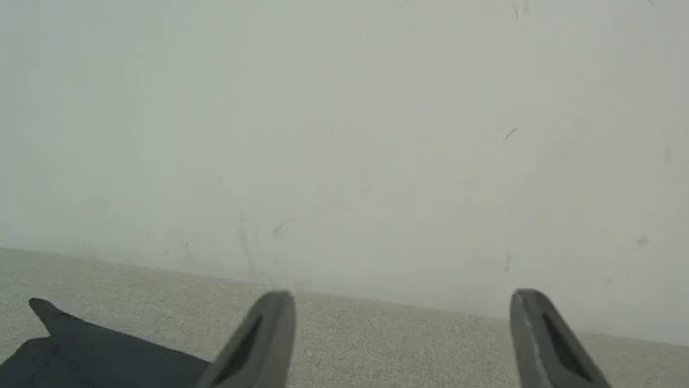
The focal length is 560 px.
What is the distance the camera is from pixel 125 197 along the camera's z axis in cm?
57.9

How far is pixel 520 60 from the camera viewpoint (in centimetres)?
47.7

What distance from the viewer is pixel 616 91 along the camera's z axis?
472 millimetres

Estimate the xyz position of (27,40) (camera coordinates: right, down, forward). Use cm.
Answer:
(-27.6, -13.4, 53.7)

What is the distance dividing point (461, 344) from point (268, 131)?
0.268 meters

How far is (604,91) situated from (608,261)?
17.2cm

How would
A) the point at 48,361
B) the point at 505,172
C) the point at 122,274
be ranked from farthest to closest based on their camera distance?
the point at 505,172
the point at 122,274
the point at 48,361

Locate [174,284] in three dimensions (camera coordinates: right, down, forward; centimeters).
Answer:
(-12.4, 6.9, 43.5)

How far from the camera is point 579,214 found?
0.517m

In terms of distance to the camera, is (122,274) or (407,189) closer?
(122,274)

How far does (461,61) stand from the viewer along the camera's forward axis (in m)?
0.486

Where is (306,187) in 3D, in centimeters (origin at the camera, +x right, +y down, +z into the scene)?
(-3.5, -0.5, 54.8)

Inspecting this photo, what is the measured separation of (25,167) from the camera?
0.583m

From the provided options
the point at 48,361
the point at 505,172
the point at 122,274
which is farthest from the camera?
the point at 505,172

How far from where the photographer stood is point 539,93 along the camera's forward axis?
0.484 m

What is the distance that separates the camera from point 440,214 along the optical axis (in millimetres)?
538

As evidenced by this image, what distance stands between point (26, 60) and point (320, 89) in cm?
26.4

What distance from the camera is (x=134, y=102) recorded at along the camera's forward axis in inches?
21.39

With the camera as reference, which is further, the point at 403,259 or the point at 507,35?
the point at 403,259

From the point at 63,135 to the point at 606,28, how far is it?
49.9 centimetres

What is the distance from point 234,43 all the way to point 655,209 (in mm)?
415

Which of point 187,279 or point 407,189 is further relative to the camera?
point 407,189

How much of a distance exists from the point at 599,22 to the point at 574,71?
4.5 cm
